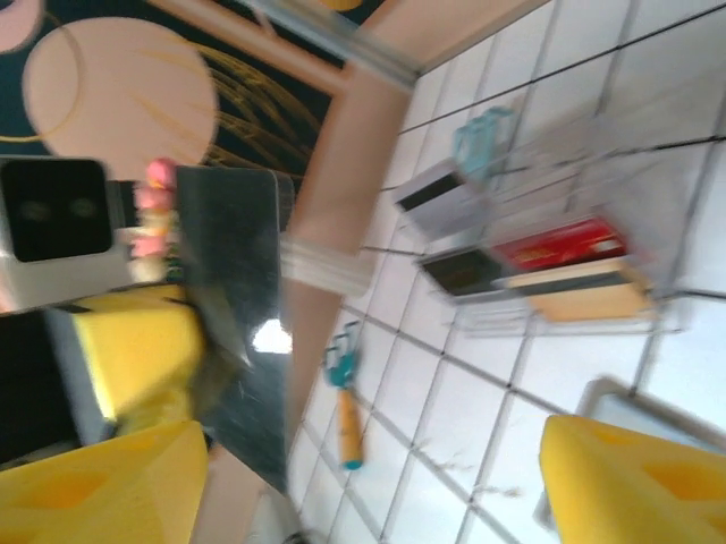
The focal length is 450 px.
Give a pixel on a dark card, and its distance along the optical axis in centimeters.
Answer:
(459,270), 37.7 centimeters

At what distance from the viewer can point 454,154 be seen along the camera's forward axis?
509 mm

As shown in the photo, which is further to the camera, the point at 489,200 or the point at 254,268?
the point at 489,200

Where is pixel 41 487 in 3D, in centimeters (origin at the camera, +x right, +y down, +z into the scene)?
(-5.0, 3.3, 6.8)

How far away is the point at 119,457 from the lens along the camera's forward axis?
0.074m

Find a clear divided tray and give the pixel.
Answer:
[663, 288]

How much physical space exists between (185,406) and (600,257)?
0.251m

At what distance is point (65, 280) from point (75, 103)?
580 millimetres

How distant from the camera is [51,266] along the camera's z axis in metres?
0.184

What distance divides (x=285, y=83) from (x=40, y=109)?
0.353 meters

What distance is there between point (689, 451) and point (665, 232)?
266 millimetres

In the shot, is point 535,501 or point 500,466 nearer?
point 535,501

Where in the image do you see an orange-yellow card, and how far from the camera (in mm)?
(584, 300), 298 mm

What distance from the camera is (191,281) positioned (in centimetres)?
13.1

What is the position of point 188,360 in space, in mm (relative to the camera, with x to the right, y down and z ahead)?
(-52, 25, 133)

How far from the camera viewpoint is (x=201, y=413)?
142 millimetres

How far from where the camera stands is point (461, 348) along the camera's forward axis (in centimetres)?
43.6

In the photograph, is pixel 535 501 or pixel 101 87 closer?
pixel 535 501

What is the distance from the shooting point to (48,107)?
2.027ft

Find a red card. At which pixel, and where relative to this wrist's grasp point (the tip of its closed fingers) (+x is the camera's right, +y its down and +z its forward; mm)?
[558,243], offset (122, -56, 190)

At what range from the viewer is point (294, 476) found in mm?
696
